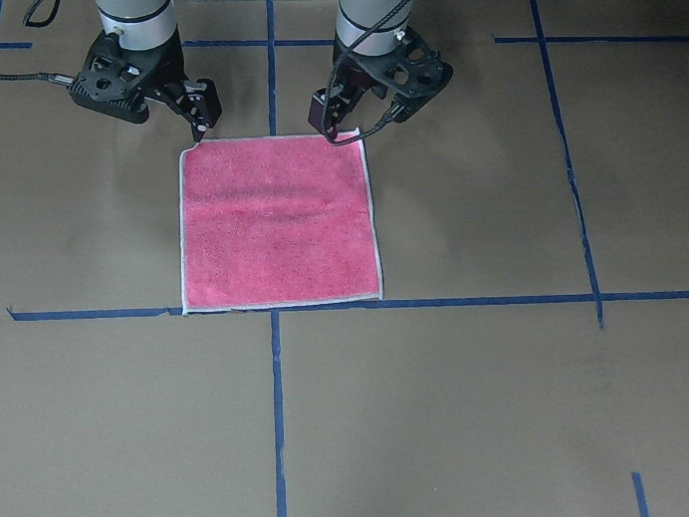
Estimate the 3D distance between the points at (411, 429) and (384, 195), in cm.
29.5
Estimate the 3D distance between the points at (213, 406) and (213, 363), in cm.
5.2
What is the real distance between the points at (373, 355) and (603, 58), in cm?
56.9
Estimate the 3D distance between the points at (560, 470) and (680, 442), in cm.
14.6
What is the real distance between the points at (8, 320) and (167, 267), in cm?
19.4
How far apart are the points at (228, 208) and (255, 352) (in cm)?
18.9
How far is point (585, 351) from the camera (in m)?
0.83
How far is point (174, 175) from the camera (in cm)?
89.4
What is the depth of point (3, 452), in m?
0.76
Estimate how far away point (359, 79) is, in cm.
75.6
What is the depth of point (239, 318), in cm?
82.3
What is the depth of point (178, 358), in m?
0.81
